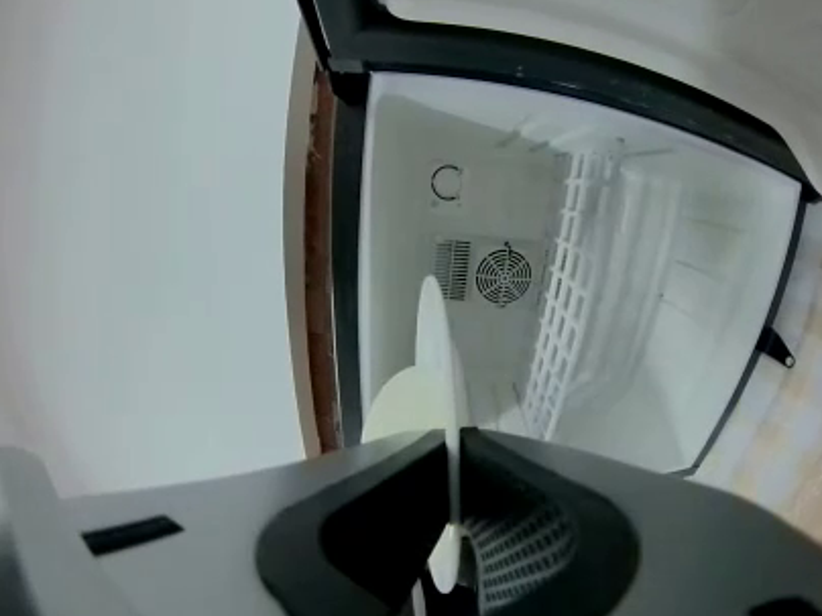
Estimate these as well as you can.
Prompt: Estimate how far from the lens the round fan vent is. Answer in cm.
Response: Approx. 43.6 cm

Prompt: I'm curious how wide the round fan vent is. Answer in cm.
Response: Approx. 7.9 cm

